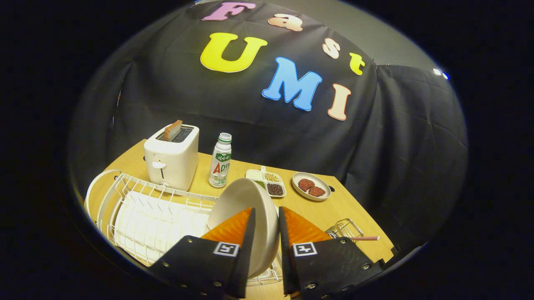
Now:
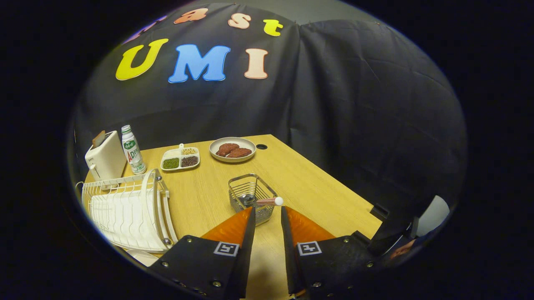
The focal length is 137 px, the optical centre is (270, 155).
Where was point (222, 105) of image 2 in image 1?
[303, 136]
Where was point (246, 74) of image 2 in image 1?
[329, 111]
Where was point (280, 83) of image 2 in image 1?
[353, 128]
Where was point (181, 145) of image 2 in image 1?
[263, 167]
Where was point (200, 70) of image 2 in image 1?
[293, 93]
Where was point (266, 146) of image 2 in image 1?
[333, 189]
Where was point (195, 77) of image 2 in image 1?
[287, 100]
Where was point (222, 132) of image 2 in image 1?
[292, 161]
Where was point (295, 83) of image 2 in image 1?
[365, 130]
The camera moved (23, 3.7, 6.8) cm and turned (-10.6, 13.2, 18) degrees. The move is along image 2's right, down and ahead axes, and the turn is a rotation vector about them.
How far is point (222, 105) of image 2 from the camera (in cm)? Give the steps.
Match in image 1: (303, 136)
Lens distortion: too large to triangulate
Depth by eye ≈ 75.1 cm
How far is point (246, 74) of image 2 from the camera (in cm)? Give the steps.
Match in image 1: (329, 111)
Lens distortion: too large to triangulate
Depth by eye ≈ 72.7 cm
